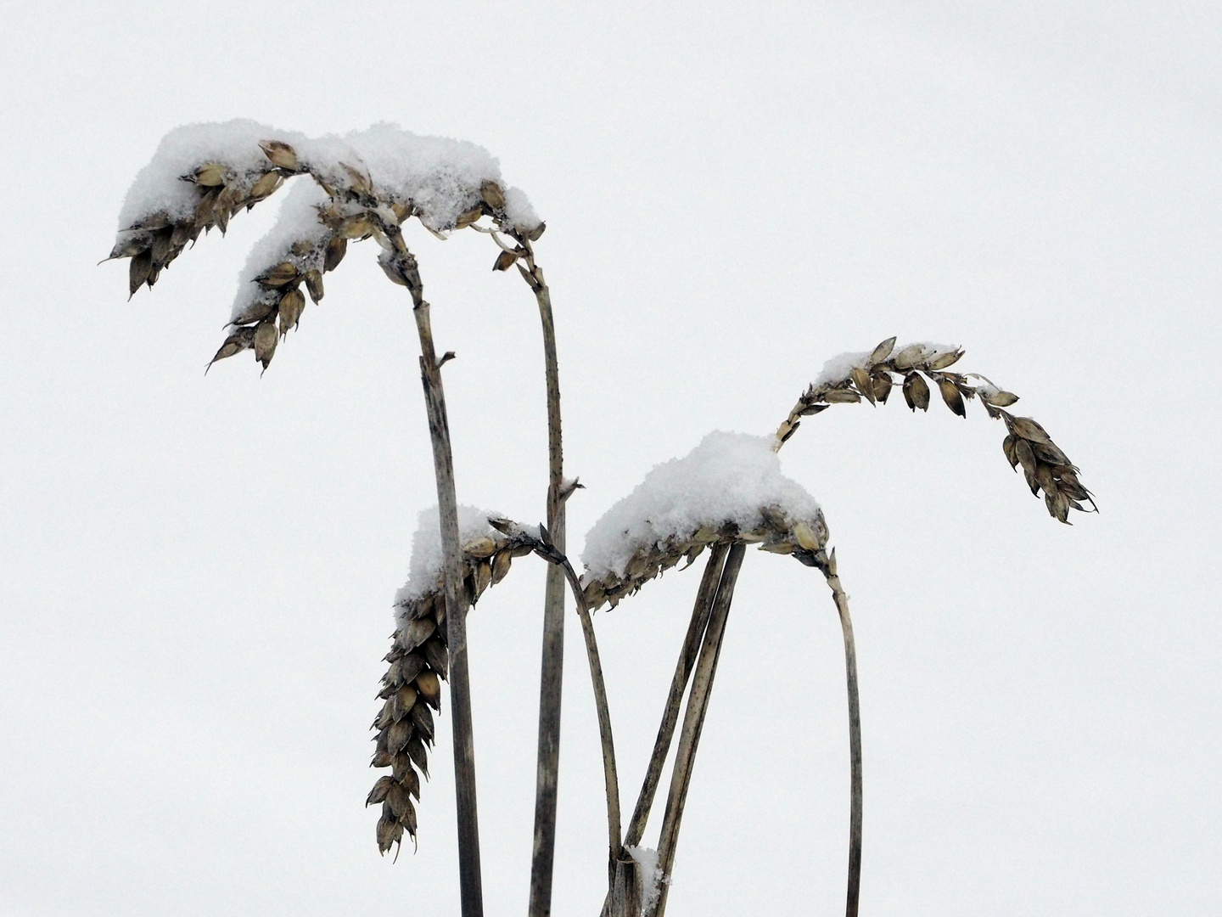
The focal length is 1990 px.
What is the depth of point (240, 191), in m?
0.44
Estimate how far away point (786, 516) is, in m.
0.48
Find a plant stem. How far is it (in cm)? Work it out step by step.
Position in the image: (602, 720)
Opposite edges: (566, 559), (613, 880)
Apparent size = sqrt((613 - 566)**2 + (880 - 559)**2) = 324 px
Physical size ~ 7.9 cm
Depth = focal length * physical size / apparent size = 1990 * 7.9 / 324 = 48.5 cm
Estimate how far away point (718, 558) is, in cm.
50.6
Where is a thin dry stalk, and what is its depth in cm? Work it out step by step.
Position in the image: (677, 691)
Opposite edges: (630, 845), (721, 544)
Apparent size = sqrt((721 - 630)**2 + (845 - 544)**2) = 314 px
Physical size ~ 8.0 cm
Depth = focal length * physical size / apparent size = 1990 * 8.0 / 314 = 50.7 cm
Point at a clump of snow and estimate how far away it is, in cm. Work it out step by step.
Position in the image: (324, 155)
Opposite edges: (144, 166), (525, 196)
Apparent size = sqrt((525 - 144)**2 + (196 - 166)**2) = 382 px
Physical size ~ 9.0 cm
Depth = focal length * physical size / apparent size = 1990 * 9.0 / 382 = 46.9 cm
